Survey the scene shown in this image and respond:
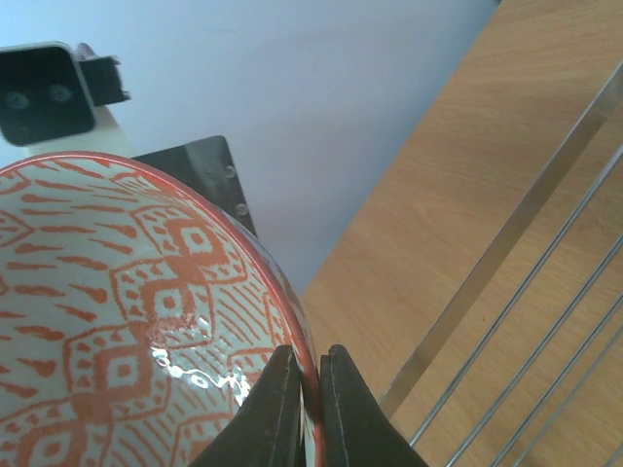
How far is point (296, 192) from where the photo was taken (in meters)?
0.59

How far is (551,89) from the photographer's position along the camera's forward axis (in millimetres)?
367

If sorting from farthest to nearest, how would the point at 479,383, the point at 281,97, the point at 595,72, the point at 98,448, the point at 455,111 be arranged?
the point at 281,97 → the point at 455,111 → the point at 595,72 → the point at 479,383 → the point at 98,448

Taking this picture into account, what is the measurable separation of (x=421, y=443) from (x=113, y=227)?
286 mm

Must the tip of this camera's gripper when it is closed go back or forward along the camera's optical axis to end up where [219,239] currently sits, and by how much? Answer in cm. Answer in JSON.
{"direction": "forward", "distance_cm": 1.9}

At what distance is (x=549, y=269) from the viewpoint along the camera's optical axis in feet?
0.92

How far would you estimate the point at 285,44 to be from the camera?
0.52 metres

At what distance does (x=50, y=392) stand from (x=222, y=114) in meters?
0.46

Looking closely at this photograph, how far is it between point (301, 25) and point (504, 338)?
459mm

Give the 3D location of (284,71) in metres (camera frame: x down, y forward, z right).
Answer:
(-0.222, 0.533, -0.034)

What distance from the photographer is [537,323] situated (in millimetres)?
269

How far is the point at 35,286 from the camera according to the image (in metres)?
0.13

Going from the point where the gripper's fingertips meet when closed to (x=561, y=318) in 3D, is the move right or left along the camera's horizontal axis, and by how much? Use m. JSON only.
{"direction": "right", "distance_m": 0.168}

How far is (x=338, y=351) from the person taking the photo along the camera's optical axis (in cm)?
8.6

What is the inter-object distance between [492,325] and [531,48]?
323 millimetres

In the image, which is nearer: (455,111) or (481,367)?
(481,367)

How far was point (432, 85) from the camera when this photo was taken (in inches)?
23.20

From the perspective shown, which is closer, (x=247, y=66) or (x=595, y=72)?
(x=595, y=72)

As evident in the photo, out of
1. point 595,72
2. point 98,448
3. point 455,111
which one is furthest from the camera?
point 455,111

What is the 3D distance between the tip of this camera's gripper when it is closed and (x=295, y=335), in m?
0.02

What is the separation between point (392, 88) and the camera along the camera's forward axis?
57.7 cm

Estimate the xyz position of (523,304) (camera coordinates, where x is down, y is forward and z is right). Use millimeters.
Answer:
(55, 284, 161)

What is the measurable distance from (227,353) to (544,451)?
21.7 cm

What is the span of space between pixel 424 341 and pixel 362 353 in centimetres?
8.4

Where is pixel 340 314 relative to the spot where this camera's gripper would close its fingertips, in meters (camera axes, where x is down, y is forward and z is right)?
(0.071, 0.381, 0.038)

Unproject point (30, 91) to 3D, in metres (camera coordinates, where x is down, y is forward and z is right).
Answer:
(-0.066, 0.179, -0.132)

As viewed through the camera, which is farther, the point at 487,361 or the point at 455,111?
the point at 455,111
